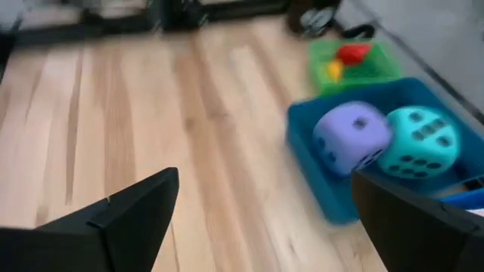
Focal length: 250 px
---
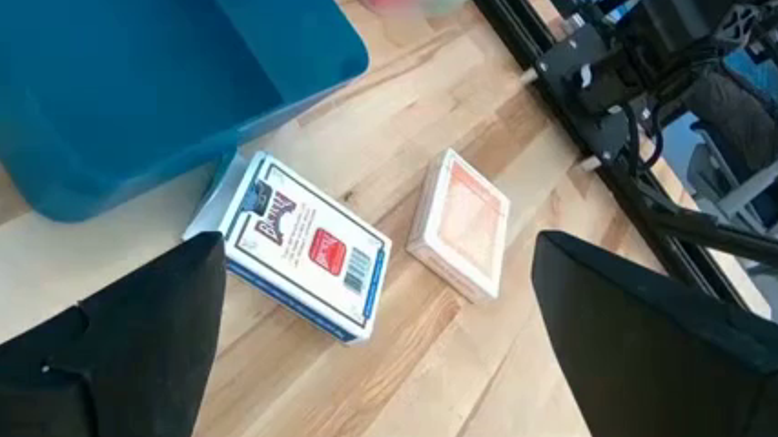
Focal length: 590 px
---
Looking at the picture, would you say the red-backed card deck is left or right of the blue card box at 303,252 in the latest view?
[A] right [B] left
A
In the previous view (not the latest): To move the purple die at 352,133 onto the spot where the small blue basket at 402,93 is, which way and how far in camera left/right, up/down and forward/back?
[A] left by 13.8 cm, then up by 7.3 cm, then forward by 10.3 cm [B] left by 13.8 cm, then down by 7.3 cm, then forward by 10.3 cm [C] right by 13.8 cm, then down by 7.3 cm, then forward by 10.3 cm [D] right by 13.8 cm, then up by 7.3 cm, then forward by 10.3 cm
D
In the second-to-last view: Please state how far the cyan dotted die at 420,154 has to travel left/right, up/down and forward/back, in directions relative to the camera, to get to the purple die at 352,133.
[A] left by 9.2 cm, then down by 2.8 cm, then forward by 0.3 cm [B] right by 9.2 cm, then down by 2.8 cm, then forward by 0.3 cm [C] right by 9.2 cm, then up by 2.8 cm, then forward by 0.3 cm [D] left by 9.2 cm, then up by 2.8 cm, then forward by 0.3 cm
D
